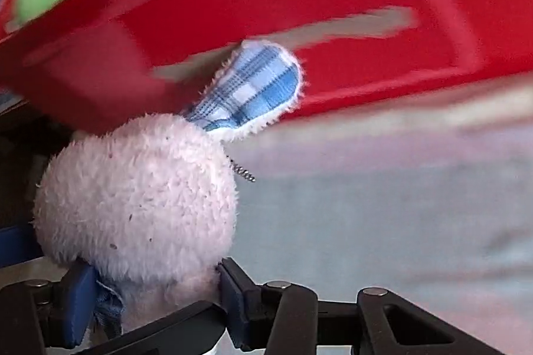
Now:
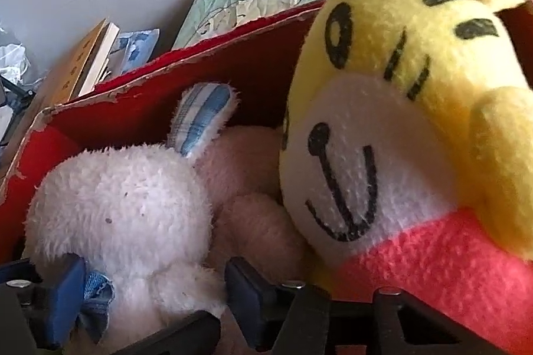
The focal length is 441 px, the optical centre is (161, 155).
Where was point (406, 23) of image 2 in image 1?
out of view
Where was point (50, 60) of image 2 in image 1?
out of view
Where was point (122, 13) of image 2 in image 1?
out of view
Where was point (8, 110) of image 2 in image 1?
out of view
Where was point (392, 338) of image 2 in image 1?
on the gripper
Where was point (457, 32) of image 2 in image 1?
out of view
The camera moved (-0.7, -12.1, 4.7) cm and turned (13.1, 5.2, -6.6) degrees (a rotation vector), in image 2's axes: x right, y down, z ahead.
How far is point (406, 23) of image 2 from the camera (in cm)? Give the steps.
Match in image 1: out of view, so can't triangulate
Depth by eye ~ 9.9 cm
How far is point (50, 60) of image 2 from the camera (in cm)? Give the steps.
Match in image 1: out of view, so can't triangulate
Depth by eye ~ 86.5 cm
